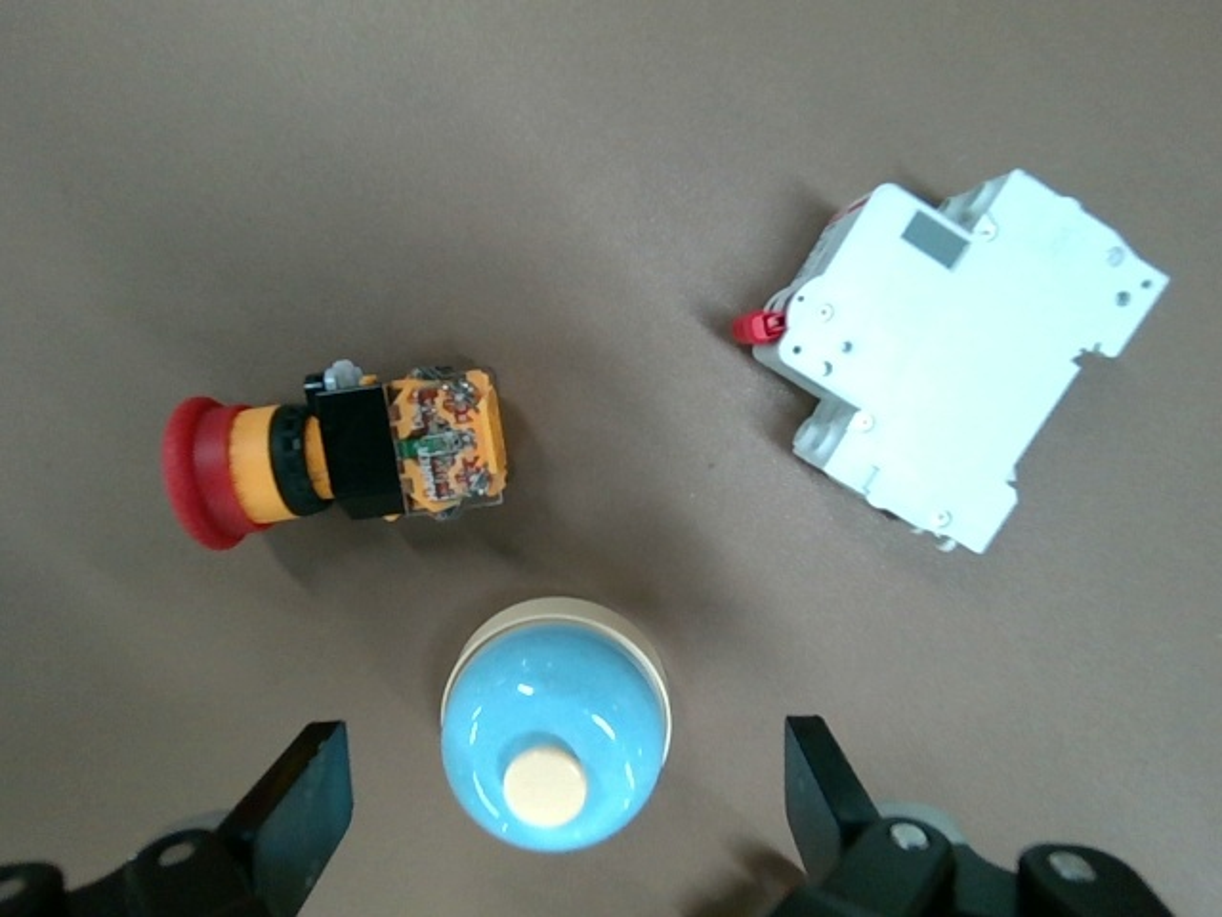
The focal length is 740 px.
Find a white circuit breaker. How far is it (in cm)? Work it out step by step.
Location: (936, 325)
Endpoints: (833, 476), (1036, 180)
Size in pixels = √((1036 - 833)² + (476 - 180)²) = 359 px
True size ≈ 7.7 cm
Distance = focal length × true size / size in pixels = 740 × 7.7 / 359 = 15.9 cm
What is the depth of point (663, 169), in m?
0.190
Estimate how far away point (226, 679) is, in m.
0.213
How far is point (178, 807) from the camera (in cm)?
22.0
